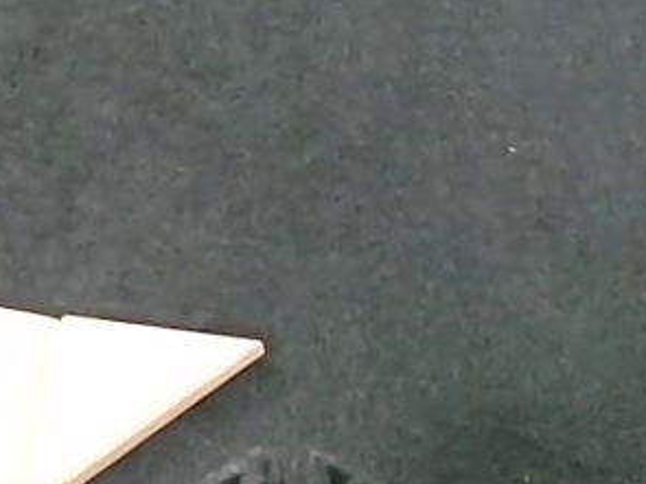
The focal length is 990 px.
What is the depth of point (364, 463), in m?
0.179
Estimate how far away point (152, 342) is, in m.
0.174
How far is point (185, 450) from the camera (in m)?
0.176
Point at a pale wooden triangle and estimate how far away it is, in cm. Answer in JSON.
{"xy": [136, 388], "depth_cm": 17.1}
